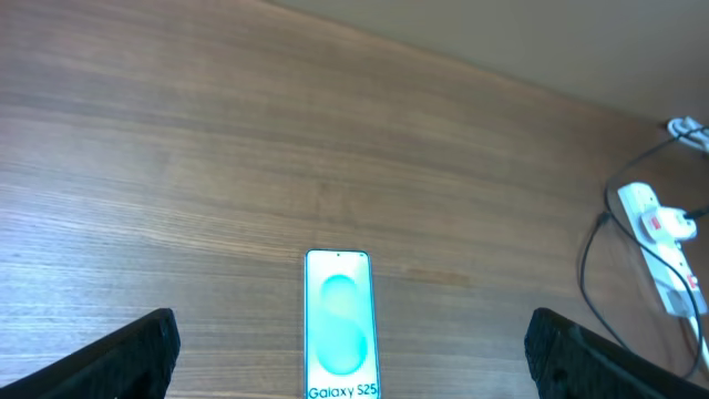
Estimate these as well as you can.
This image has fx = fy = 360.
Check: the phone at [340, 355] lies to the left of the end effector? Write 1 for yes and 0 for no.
1

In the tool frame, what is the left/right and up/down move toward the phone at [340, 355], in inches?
0.5 left / 8.1 down

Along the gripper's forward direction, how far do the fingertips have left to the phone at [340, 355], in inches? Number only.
6.6

